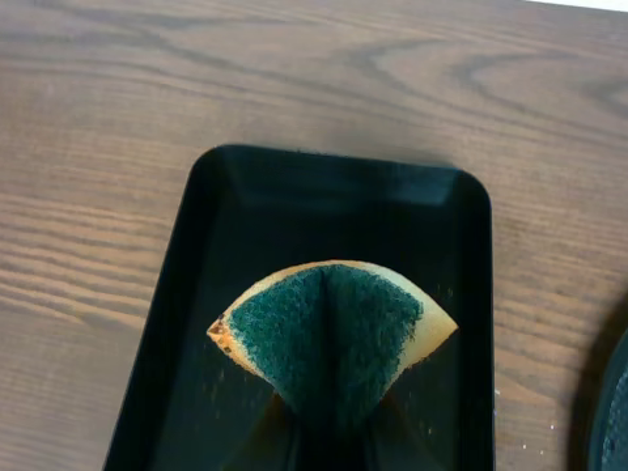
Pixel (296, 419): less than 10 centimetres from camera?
yes

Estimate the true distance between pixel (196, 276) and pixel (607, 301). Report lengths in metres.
Just about 0.268 metres.

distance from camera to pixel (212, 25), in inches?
Roughly 14.8 inches from the viewpoint.

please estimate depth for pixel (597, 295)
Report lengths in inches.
10.6 inches from the camera.

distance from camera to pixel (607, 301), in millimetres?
Maybe 267 millimetres.

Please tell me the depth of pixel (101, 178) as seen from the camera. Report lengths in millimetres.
Roughly 317 millimetres from the viewpoint.

